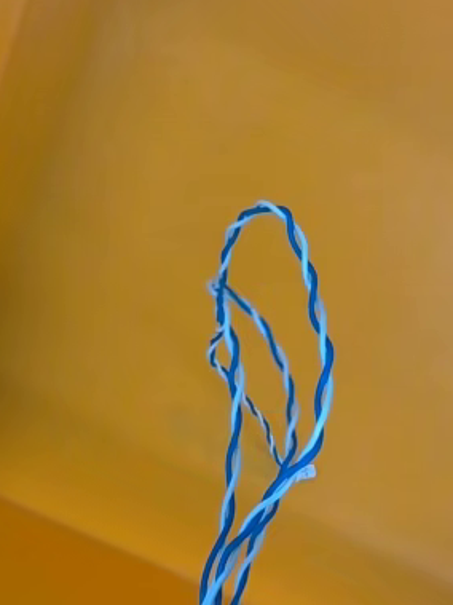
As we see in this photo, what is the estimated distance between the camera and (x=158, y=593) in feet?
0.809

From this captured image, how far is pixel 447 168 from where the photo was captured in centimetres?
22.1

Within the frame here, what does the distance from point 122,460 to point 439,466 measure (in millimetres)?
125

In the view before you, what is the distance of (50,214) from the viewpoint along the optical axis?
0.758 ft

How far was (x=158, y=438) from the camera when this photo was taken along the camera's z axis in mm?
246

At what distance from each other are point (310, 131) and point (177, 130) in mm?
45

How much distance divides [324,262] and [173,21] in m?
0.096

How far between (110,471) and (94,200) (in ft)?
0.351

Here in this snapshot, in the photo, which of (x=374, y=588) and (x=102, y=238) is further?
(x=374, y=588)

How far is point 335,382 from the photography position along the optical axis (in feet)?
0.779

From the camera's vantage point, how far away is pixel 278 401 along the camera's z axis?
0.240 metres

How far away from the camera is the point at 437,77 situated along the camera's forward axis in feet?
0.708

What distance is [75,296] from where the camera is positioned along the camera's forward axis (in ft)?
0.776

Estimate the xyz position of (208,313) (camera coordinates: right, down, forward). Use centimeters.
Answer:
(-0.7, 0.4, 23.5)

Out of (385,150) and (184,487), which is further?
(184,487)

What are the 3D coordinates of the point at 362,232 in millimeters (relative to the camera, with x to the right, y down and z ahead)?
(48, -24, 227)

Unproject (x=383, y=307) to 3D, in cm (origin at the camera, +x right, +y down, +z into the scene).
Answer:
(5.7, 0.2, 23.1)

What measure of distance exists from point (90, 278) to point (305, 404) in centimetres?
9.4

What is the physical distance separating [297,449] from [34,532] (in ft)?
0.367

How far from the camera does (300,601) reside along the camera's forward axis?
257 mm
